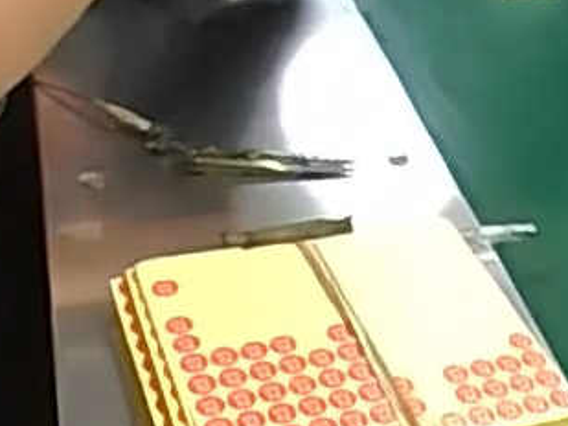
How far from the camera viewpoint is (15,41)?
653 mm

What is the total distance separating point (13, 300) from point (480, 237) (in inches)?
12.07

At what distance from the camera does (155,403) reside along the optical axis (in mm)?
522

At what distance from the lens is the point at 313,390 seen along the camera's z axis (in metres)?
0.518

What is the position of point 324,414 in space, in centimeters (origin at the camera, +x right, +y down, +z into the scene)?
(1.8, 8.9, 50.6)

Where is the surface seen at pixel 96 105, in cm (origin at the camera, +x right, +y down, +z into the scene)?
(-11.6, -6.7, 74.2)

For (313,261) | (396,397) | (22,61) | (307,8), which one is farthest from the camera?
(307,8)

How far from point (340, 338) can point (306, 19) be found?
0.336m

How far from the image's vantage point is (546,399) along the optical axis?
0.521m

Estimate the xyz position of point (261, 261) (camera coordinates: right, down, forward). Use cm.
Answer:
(-1.1, 2.5, 58.8)

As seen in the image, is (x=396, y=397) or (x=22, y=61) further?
(x=22, y=61)

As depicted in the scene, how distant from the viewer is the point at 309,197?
2.322ft

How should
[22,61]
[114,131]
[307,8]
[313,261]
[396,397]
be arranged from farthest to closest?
[307,8] > [114,131] > [22,61] > [313,261] > [396,397]

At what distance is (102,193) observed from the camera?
74.5cm

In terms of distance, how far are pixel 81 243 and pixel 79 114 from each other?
8.4cm

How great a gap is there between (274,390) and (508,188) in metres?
0.411

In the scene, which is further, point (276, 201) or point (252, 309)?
point (276, 201)

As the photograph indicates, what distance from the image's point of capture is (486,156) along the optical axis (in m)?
0.906

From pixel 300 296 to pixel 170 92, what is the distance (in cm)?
31.0

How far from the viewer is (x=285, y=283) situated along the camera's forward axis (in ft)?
1.877

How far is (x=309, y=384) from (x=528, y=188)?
0.402m

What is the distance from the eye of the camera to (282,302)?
0.562 meters
